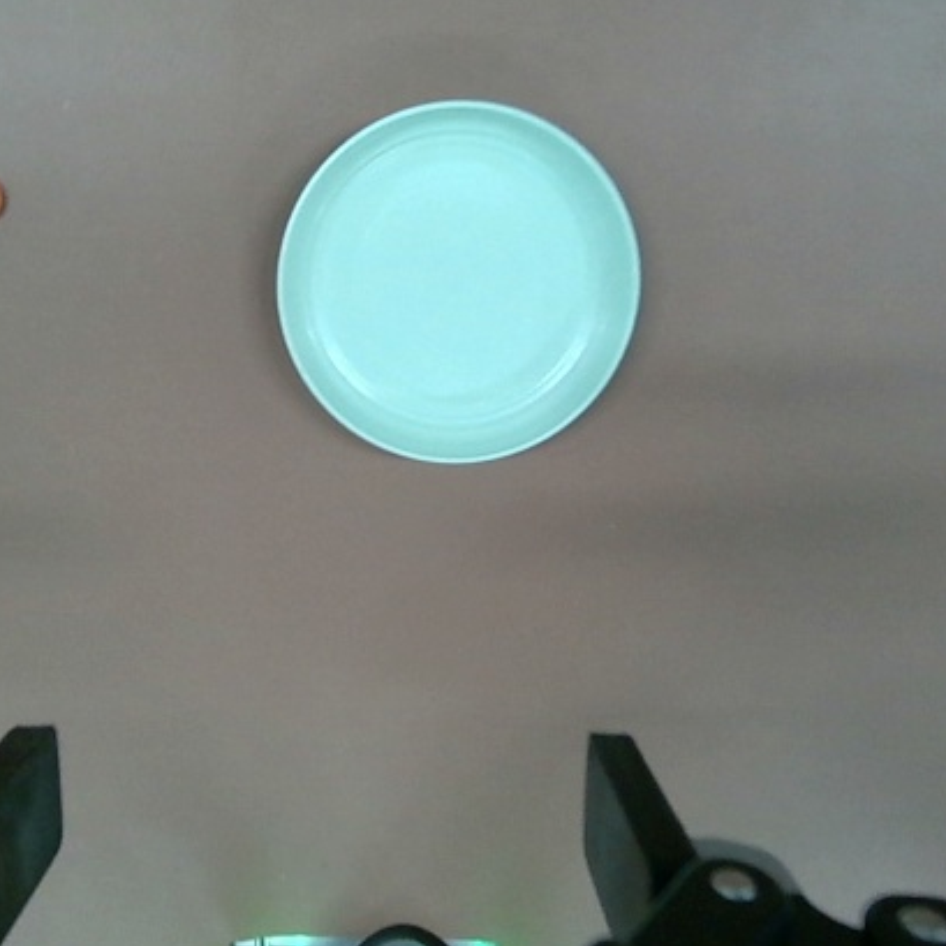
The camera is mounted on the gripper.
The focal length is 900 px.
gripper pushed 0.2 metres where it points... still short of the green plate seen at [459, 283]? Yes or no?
yes
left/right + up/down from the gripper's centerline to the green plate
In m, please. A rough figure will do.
right 0.05 metres, up 0.10 metres
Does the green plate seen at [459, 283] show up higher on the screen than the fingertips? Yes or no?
yes
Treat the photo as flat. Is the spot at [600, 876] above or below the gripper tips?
below
